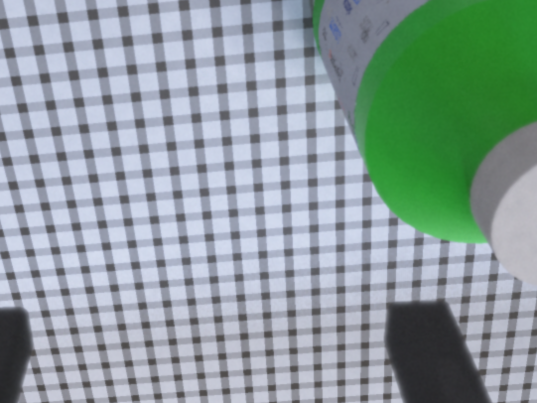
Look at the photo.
Which one's closer to the fingers, point (63, 247) or the bottle at (480, 113)? Answer in JSON. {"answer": "bottle at (480, 113)"}
what's the side-to-side gap from the fingers to point (491, 291)
(in mm) Roughly is fine. Answer in JSON. Count right as positive. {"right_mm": 117}
would 100 mm of forward travel leave the gripper short of point (491, 291)
Answer in JSON. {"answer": true}
